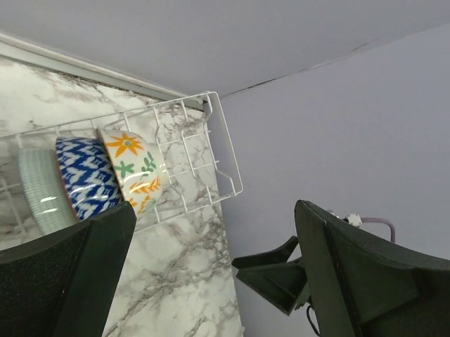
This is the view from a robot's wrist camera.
The blue bowl at pixel (86, 171) is located 162 mm from the end effector's fingertips.
Straight-line range from the fingertips to the cream floral ceramic bowl at pixel (136, 159): 156 mm.
